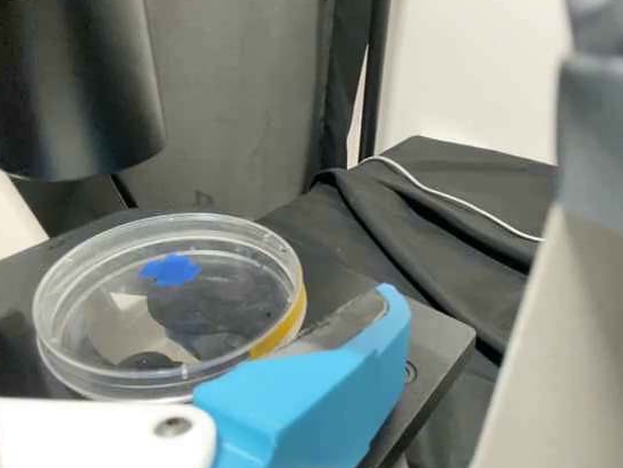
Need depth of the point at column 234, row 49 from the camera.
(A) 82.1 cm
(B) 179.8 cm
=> (A)
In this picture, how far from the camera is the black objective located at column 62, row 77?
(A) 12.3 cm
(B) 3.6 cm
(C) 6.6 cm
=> (A)
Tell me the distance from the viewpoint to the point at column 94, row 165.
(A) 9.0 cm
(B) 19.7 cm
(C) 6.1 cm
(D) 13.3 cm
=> (D)
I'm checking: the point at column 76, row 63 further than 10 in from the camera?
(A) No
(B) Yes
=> (A)
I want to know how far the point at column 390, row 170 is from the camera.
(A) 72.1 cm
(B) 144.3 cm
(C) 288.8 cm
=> (A)
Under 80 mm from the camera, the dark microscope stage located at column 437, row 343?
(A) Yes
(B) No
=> (B)
